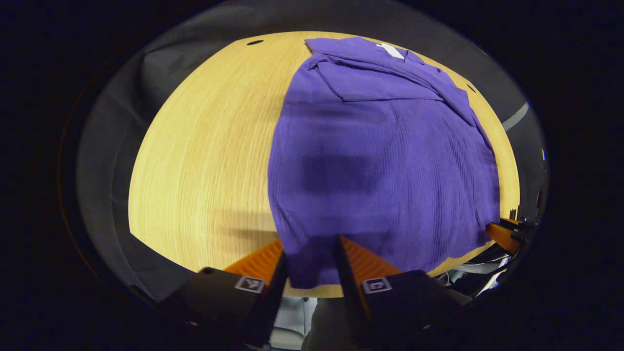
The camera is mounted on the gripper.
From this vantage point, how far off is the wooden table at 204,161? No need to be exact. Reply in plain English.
The camera is 17 centimeters from the wooden table at 204,161.
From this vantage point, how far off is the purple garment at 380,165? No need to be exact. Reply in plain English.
The camera is 16 centimeters from the purple garment at 380,165.
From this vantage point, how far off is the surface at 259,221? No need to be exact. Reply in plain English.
The camera is 15 centimeters from the surface at 259,221.
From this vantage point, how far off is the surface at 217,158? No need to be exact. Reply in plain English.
The camera is 17 centimeters from the surface at 217,158.
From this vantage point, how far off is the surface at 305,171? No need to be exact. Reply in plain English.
The camera is 16 centimeters from the surface at 305,171.
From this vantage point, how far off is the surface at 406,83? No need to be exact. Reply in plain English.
The camera is 19 centimeters from the surface at 406,83.
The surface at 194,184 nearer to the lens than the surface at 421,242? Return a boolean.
False
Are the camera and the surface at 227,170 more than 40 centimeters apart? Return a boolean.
False
